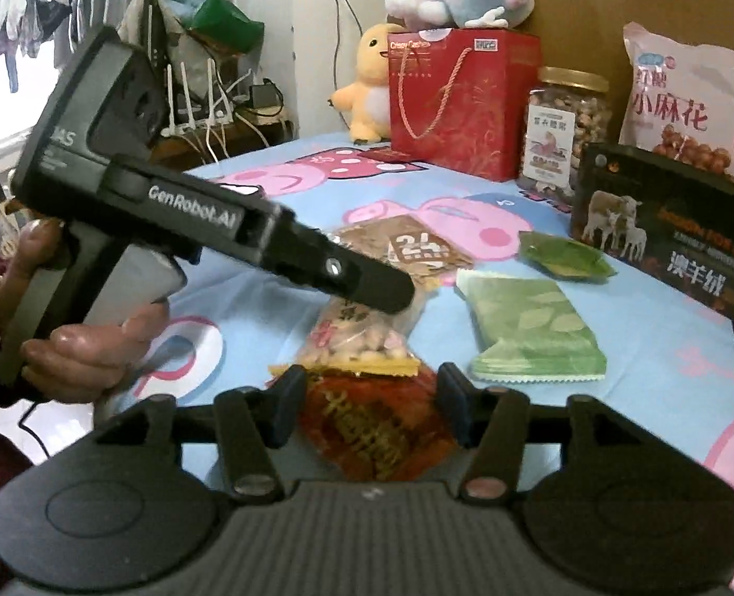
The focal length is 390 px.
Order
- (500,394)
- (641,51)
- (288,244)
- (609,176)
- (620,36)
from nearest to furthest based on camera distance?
(500,394) < (288,244) < (609,176) < (641,51) < (620,36)

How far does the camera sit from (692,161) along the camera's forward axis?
27.4 centimetres

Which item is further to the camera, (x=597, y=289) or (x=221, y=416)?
(x=597, y=289)

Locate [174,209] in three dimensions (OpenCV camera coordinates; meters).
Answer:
(-0.061, -0.028, 0.111)

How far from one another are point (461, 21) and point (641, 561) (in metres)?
0.550

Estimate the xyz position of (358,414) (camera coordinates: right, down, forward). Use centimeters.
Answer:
(-0.3, 3.9, 12.6)

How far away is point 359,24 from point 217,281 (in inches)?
30.07

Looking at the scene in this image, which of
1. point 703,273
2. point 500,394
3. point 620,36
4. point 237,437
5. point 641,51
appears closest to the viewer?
point 237,437

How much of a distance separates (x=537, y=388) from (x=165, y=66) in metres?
0.930

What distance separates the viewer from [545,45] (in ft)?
1.395

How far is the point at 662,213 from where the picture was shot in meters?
0.223

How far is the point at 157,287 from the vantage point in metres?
0.155

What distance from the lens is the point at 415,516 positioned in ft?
0.166

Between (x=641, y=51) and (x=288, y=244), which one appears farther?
(x=641, y=51)

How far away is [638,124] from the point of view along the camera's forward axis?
0.324 m

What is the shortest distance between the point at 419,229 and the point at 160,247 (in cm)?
19.6

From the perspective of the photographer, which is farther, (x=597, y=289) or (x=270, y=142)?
(x=270, y=142)

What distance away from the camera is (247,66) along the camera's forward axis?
880 millimetres

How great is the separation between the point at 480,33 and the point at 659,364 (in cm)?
41.3

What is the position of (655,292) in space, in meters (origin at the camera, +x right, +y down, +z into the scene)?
(0.207, -0.001, 0.226)

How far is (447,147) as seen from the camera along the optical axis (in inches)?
19.57

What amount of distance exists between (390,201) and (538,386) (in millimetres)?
260

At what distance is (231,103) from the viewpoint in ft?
2.550
